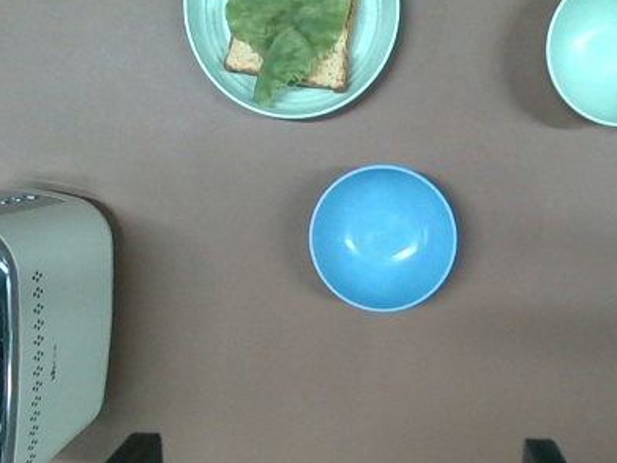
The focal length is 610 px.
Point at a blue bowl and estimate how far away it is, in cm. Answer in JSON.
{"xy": [382, 222], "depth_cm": 60.2}
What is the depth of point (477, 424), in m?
0.640
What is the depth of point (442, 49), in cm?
58.2
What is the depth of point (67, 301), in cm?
53.0
